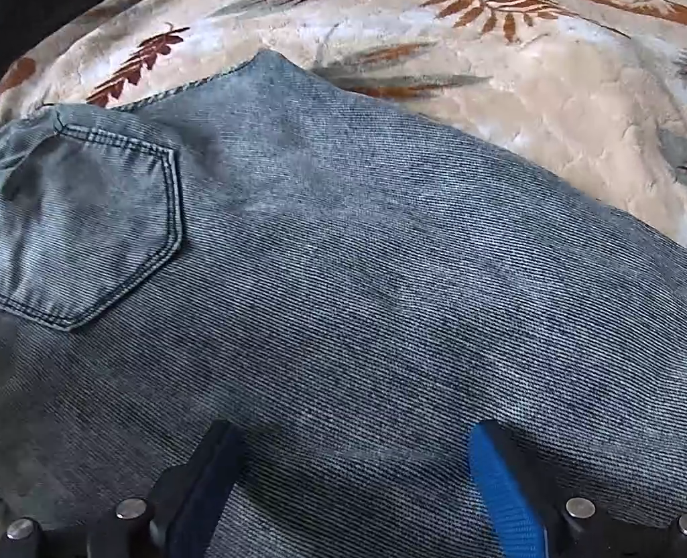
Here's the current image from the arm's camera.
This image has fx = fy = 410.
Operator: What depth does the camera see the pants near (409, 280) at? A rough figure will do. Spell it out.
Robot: thirteen centimetres
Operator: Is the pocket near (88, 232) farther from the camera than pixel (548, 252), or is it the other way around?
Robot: the pocket near (88, 232)
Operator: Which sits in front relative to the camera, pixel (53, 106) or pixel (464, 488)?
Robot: pixel (464, 488)
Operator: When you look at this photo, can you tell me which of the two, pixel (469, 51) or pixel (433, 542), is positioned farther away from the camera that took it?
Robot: pixel (469, 51)
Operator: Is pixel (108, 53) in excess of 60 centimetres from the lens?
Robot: no
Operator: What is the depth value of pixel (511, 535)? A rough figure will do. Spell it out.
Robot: seven centimetres
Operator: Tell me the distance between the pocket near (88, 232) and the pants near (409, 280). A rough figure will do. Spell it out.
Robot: fourteen centimetres
